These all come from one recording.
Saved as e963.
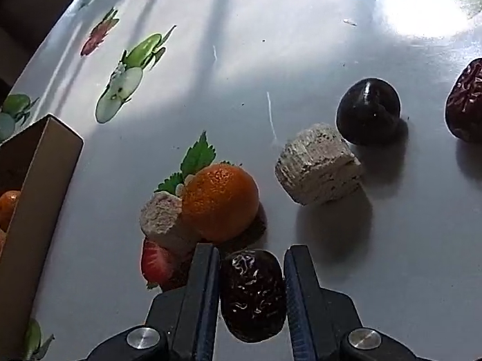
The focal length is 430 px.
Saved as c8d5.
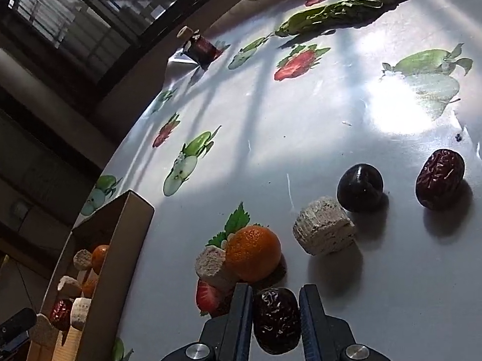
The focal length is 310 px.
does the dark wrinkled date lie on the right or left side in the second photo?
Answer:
Right
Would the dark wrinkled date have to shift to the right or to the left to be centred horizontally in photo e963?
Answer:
Left
